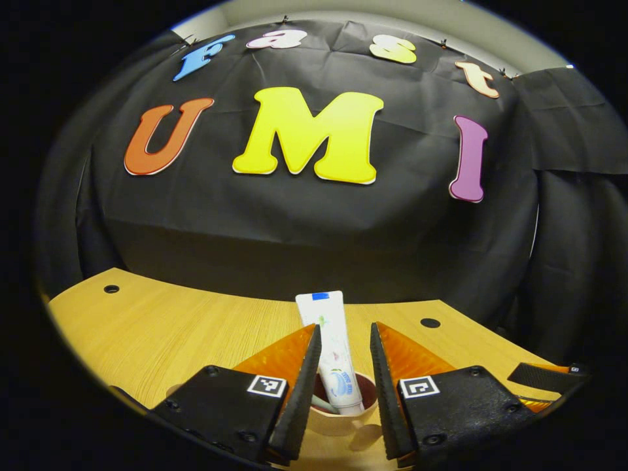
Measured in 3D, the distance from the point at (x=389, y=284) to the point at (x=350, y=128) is 46.7 cm.
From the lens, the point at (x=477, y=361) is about 22.4 cm away.
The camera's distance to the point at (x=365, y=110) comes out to 44.6 cm.
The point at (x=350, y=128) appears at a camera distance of 45.1 cm.
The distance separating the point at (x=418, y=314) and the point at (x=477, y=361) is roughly 22.7 cm.
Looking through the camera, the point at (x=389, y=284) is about 51.0 cm away.
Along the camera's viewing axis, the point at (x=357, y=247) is 48.5 cm out.
